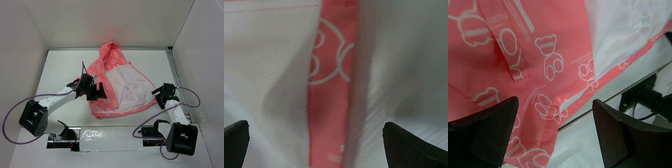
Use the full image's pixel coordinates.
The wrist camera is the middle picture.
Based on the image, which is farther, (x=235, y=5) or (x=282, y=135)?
(x=282, y=135)

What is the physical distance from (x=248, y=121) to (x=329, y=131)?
83mm

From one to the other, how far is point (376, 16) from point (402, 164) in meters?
0.08

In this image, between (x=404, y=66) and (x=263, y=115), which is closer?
(x=404, y=66)

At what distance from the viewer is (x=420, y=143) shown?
0.344 feet

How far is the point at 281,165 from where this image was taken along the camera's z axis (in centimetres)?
20.5

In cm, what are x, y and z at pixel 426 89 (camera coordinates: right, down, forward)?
(5.3, 0.3, 14.2)

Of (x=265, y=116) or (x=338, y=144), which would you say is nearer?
(x=338, y=144)

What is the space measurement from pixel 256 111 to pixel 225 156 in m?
0.08

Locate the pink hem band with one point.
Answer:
[334, 105]

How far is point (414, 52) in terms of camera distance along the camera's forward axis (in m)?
0.14

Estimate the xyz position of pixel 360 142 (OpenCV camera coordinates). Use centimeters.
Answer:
(1.8, 4.3, 17.0)

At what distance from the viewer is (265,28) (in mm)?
163

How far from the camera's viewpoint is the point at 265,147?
204mm

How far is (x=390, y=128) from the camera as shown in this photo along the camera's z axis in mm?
134

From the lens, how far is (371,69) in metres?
0.15

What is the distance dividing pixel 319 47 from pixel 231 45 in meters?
0.08

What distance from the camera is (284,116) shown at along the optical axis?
18.4cm
